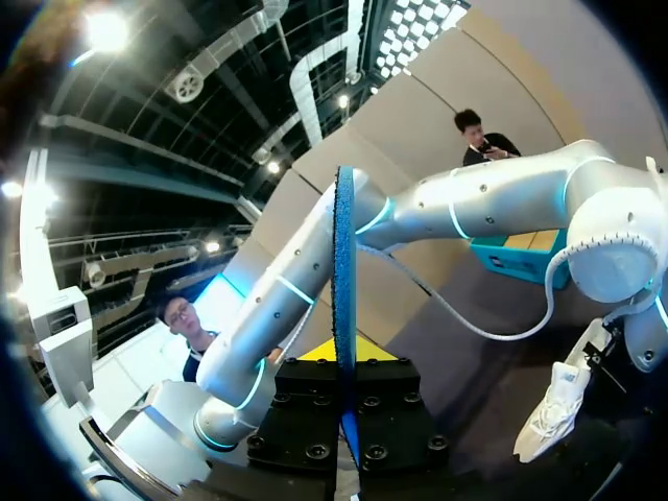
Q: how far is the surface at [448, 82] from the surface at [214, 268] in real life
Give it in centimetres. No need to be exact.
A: roughly 699 centimetres
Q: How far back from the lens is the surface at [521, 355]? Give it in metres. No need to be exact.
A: roughly 0.37 metres
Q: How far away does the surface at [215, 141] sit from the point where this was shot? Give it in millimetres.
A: roughly 3893 millimetres
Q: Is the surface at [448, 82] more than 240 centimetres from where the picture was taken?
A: no
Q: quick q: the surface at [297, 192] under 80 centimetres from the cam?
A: no
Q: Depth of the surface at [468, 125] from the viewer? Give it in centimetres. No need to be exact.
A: roughly 119 centimetres
